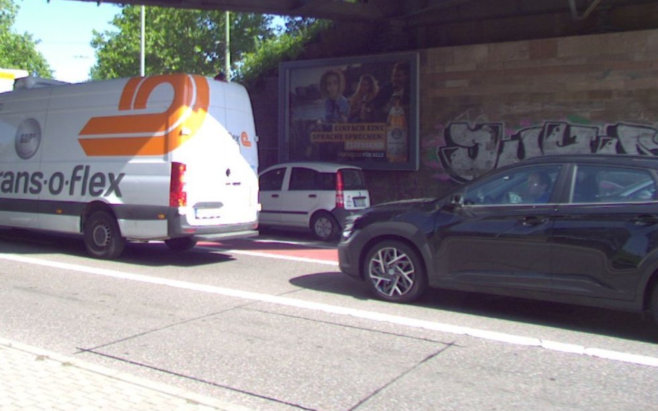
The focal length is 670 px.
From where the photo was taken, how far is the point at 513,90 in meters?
16.0

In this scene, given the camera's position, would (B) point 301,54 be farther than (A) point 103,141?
Yes

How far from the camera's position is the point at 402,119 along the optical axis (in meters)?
16.9

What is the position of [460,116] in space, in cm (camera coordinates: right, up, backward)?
(302, 206, -1656)

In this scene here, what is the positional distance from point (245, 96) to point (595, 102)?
8604mm

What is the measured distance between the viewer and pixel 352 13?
58.3ft

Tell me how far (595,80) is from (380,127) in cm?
472

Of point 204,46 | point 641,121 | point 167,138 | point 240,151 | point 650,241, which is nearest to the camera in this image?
point 650,241

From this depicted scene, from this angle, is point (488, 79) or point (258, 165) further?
point (488, 79)

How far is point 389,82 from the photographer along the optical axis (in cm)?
1702

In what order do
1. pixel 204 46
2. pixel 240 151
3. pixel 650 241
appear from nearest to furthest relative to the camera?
pixel 650 241 → pixel 240 151 → pixel 204 46

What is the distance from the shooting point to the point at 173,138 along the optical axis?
8694 mm

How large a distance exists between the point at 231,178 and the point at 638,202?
16.4ft

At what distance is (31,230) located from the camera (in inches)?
401

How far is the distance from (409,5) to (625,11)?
15.7 ft

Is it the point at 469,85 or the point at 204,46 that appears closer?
the point at 469,85

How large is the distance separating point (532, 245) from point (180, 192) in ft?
14.1

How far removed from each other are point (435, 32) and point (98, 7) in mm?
8920

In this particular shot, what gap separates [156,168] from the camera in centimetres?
878

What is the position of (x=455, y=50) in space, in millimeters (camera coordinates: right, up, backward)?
(2938, 3595, -16505)

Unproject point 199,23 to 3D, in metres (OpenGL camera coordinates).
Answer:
(-6.57, 8.97, -33.27)

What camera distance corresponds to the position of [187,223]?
8712 millimetres

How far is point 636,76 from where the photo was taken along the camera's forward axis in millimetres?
14904
